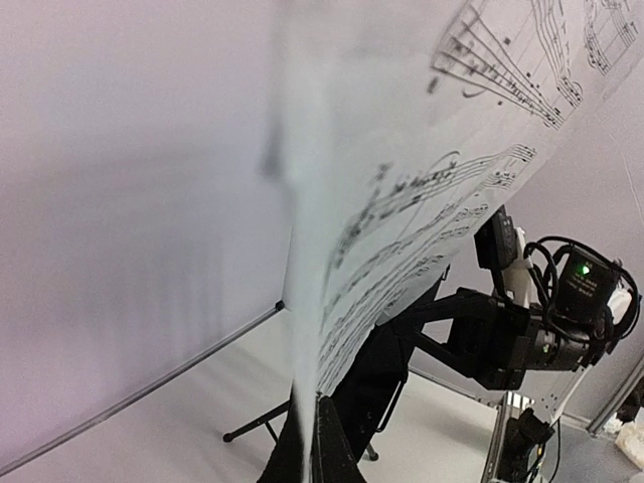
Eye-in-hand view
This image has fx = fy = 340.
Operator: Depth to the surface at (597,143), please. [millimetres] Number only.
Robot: 534
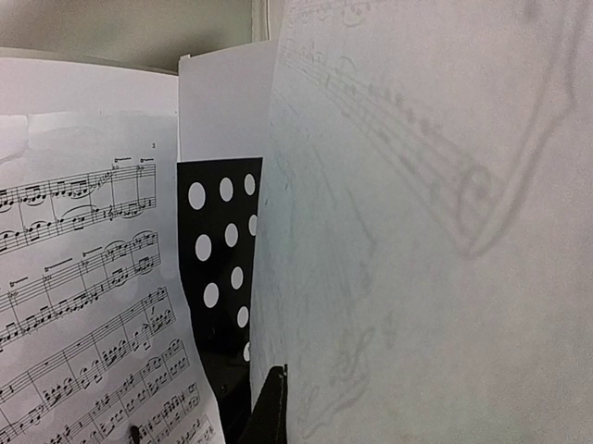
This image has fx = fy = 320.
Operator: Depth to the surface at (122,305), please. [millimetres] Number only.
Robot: 167
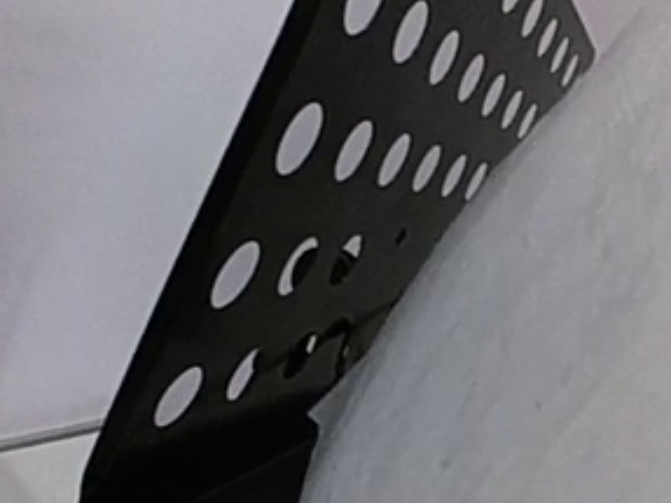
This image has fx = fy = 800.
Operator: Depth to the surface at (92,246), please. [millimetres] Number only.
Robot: 890
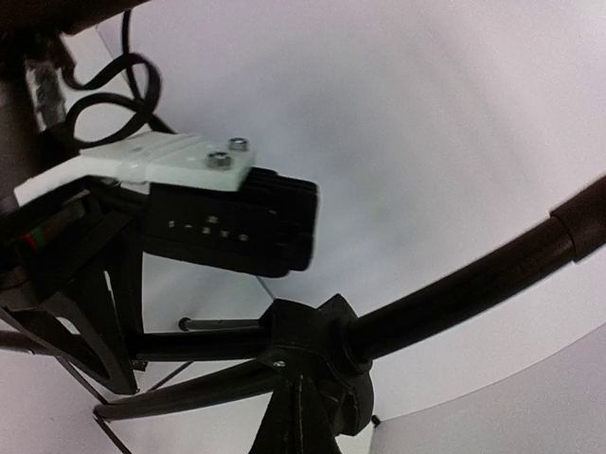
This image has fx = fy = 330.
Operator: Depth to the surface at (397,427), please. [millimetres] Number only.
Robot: 628
